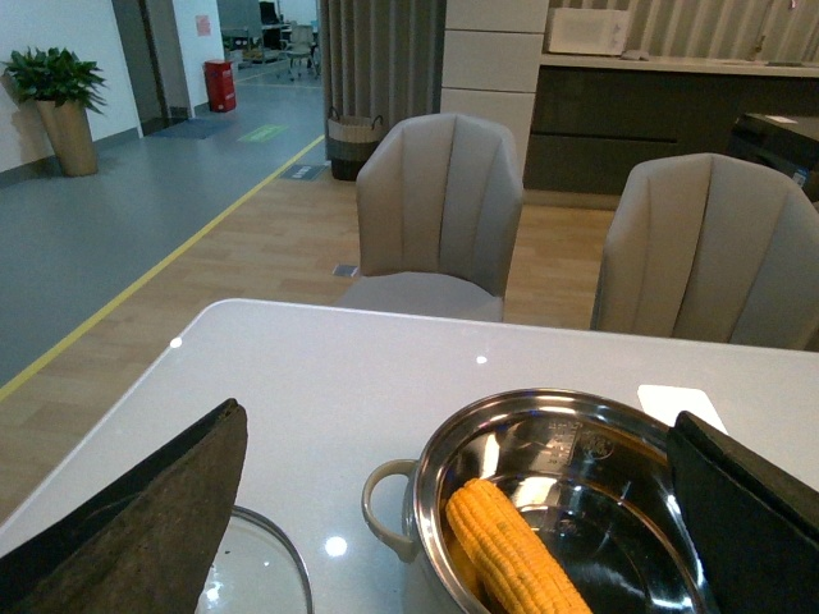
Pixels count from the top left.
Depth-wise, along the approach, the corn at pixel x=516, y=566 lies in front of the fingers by 13.3 centimetres.
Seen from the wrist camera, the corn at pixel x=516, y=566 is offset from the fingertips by 6.3 centimetres to the right.
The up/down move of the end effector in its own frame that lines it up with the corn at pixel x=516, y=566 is 24.6 centimetres down.
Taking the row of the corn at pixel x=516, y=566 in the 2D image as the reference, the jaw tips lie above it.
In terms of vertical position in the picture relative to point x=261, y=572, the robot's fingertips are further up.
